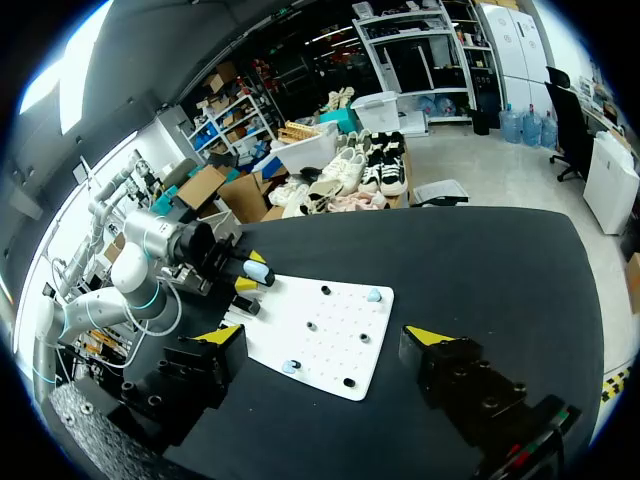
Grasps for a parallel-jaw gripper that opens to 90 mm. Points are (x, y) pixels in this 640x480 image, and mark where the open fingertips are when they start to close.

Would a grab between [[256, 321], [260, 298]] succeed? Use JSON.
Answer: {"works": true}

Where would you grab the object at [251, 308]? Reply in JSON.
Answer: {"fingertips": [[233, 310], [269, 306]]}

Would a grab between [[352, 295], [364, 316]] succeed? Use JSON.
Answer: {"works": false, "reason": "misses"}

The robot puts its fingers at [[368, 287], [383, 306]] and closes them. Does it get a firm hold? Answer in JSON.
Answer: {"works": true}

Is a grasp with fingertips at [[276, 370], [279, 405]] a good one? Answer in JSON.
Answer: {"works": false, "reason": "misses"}

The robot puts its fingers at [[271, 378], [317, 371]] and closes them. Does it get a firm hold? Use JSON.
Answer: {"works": false, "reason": "slips"}

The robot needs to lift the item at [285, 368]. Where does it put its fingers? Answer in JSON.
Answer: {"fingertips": [[291, 390], [295, 346]]}

